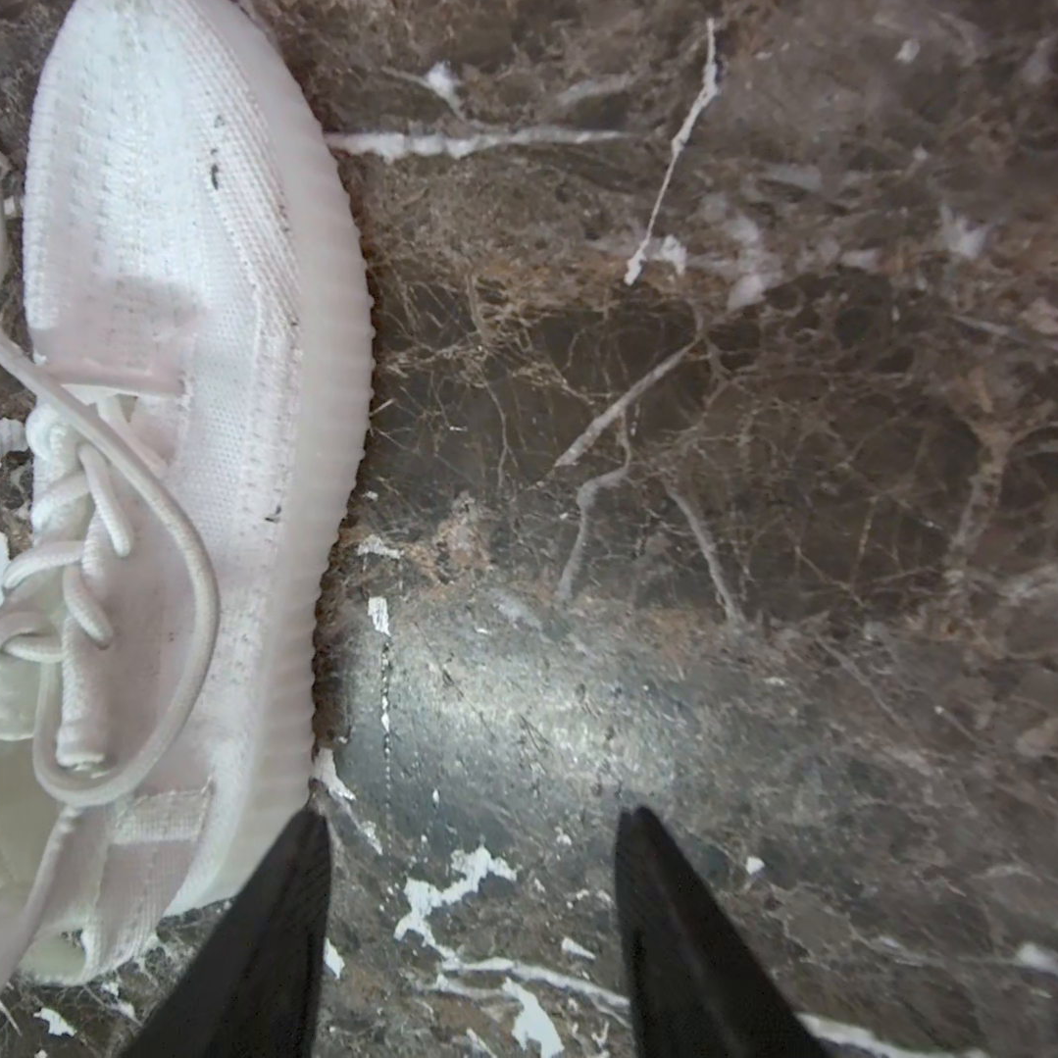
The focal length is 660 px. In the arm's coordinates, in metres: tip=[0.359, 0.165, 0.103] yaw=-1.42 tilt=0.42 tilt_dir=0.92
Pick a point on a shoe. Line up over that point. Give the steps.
Shoe: pixel (117, 766)
Spot straight below the gripper: (563, 608)
Gap right in the image ≈ -0.088 m
Gap up in the image ≈ -0.018 m
Image right, in the arm's axes = (cos(yaw), sin(yaw)) = (cos(-1.42), sin(-1.42)) = (0.150, -0.989)
Image up, in the arm's axes = (-sin(yaw), cos(yaw)) = (0.989, 0.150)
Move = gap right × image right + gap up × image up = -0.088 × (0.150, -0.989) + (-0.018) × (0.989, 0.150) = (-0.031, 0.084) m
Goal = tip + move = (0.359, 0.165) + (-0.031, 0.084) = (0.328, 0.249) m
Distance to move = √((-0.031)² + 0.084²) = 0.090 m
Lined up to begin with (within 0.02 m)? 0.090 ≥ 0.02, so no
